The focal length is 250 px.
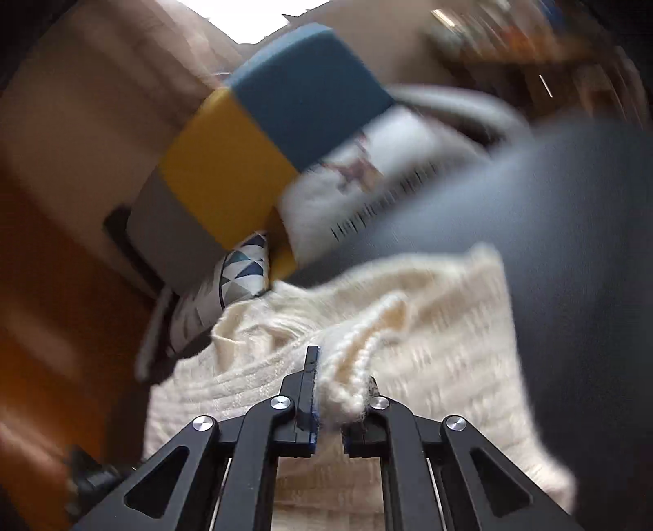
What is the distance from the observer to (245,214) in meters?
0.770

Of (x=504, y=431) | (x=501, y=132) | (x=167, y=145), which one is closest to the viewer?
(x=504, y=431)

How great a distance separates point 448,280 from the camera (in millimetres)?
160

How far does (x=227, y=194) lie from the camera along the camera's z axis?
2.386 feet

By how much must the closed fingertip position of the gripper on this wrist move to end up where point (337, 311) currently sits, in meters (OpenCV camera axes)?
(0.010, -0.013, 0.087)

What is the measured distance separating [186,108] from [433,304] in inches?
38.84

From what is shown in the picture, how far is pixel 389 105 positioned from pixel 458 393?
749mm

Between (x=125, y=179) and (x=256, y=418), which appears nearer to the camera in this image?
(x=256, y=418)

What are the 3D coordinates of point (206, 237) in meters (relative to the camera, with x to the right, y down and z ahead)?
(-0.418, -0.167, 0.808)

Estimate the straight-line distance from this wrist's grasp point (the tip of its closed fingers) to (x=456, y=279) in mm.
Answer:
101

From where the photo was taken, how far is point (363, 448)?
0.068 m

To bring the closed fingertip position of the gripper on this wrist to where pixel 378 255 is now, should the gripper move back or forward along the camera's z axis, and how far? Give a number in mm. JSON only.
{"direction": "forward", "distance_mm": 112}

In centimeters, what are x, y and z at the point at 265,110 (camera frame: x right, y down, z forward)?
(-17.3, -50.4, 58.6)

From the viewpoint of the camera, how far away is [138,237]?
2.613ft

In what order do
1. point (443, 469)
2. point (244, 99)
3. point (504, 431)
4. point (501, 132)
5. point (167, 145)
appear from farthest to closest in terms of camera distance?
point (167, 145) > point (244, 99) > point (501, 132) > point (504, 431) > point (443, 469)

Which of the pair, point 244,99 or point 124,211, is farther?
point 124,211

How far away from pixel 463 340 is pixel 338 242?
0.193 m

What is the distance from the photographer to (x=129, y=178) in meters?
0.778

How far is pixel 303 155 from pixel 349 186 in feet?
0.811

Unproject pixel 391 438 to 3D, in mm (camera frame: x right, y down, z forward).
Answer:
(20, 45, 62)

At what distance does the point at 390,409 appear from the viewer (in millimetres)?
76

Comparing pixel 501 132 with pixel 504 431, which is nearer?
pixel 504 431

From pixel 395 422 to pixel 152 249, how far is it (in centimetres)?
105.3

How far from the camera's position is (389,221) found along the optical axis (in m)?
0.259

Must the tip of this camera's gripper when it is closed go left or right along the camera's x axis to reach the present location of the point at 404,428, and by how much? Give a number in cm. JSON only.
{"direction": "right", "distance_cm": 2.3}

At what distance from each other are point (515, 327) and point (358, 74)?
748mm

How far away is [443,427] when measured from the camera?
64mm
